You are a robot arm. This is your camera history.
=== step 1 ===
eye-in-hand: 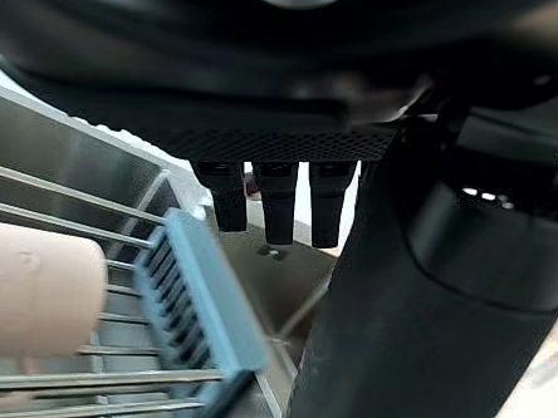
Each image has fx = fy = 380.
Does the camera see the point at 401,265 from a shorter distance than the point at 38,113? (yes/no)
Yes
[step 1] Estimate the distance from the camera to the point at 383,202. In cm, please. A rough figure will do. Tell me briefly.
7cm from the camera.
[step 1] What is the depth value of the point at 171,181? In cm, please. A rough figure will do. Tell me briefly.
Close to 46cm.
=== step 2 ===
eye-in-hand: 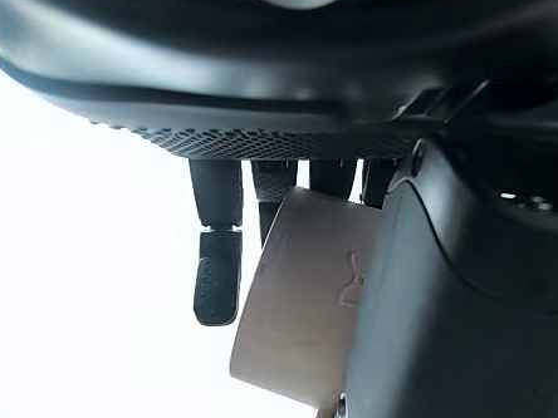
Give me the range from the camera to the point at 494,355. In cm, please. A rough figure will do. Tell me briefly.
I'd estimate 6cm.
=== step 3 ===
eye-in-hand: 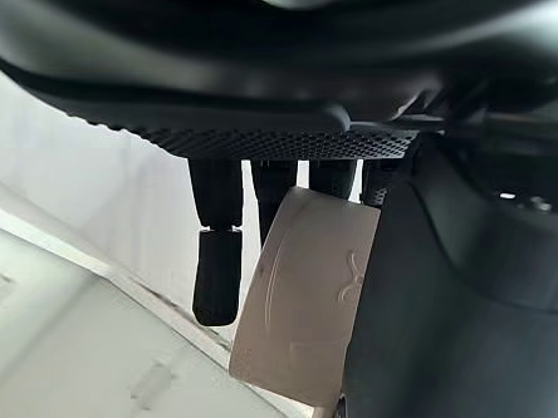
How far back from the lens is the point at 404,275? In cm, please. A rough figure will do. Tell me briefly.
I'd estimate 7cm.
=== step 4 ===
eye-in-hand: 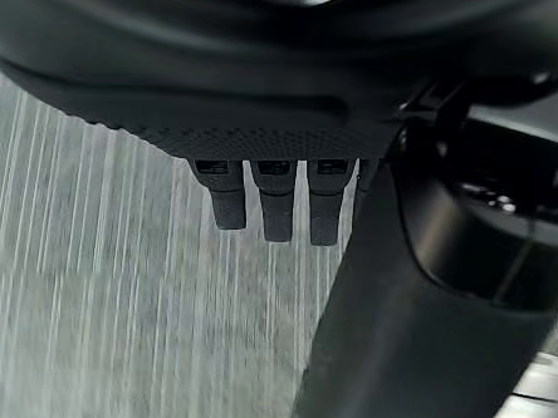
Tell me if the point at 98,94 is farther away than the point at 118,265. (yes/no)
No
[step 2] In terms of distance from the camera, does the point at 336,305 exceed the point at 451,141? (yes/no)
Yes
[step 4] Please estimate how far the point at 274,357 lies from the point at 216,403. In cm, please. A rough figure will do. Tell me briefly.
It's about 11cm.
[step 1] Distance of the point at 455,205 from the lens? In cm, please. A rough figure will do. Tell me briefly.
Looks like 6cm.
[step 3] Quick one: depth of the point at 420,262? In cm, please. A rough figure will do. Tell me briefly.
Somewhere near 6cm.
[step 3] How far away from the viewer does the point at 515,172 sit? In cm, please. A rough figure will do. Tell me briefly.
Maybe 5cm.
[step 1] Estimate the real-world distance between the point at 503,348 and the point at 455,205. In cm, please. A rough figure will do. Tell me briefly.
roughly 3cm
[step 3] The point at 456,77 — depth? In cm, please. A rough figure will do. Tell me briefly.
I'd estimate 5cm.
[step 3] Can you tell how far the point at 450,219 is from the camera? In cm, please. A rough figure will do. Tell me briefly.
Around 6cm.
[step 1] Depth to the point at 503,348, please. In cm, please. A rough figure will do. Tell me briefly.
About 7cm from the camera.
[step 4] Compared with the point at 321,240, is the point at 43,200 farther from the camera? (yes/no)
Yes
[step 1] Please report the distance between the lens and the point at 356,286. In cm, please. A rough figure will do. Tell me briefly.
The depth is 8cm.
